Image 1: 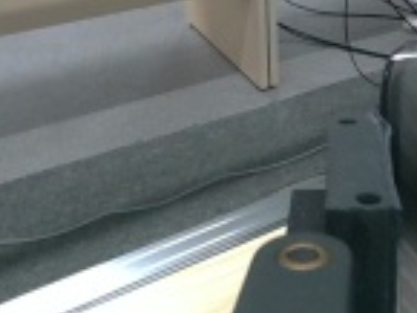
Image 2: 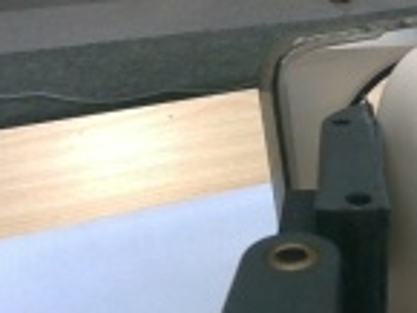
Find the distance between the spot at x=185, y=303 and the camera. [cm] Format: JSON {"result_cm": 25}
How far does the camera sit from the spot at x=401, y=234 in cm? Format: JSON {"result_cm": 10}
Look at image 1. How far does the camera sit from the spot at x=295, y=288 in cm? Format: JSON {"result_cm": 7}
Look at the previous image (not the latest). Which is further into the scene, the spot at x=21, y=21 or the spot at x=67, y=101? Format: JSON {"result": "spot at x=67, y=101"}
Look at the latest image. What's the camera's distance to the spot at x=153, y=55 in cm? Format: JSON {"result_cm": 157}
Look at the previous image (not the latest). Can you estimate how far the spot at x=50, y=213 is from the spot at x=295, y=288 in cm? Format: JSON {"result_cm": 149}
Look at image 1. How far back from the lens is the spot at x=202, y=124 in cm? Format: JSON {"result_cm": 173}
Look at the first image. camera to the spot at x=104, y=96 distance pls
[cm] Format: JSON {"result_cm": 191}
